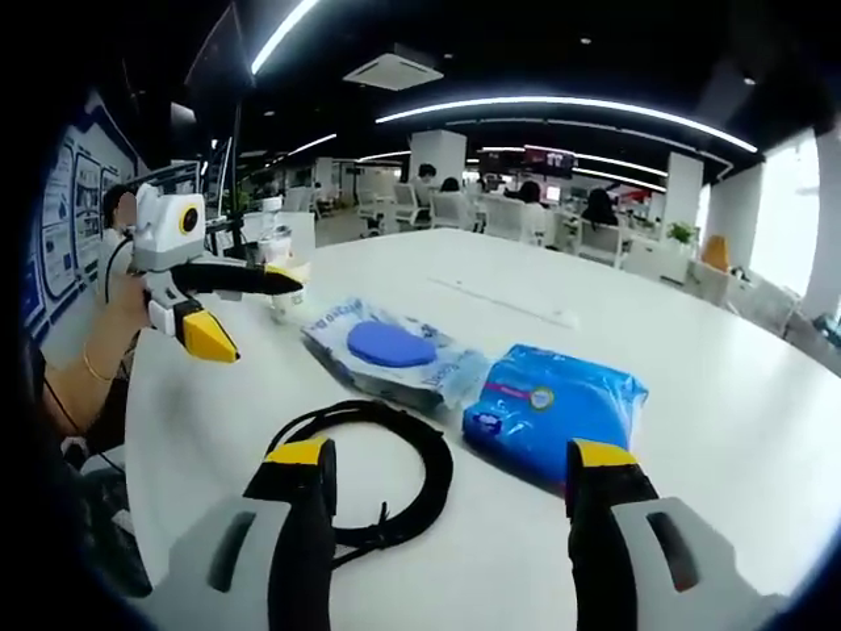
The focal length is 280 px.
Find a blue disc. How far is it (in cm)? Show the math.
Pixel: (381, 345)
Opposite edges: (347, 338), (435, 353)
Size in pixels = sqrt((435 - 347)**2 + (353 - 338)**2) = 89 px
Physical size ~ 10.1 cm
Distance from the camera = focal length * physical size / size in pixels = 280 * 10.1 / 89 = 31.8 cm
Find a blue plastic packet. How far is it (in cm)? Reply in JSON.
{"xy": [544, 400], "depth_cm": 18.7}
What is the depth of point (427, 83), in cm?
317.2
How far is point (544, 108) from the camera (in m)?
3.616
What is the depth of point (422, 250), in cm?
80.7
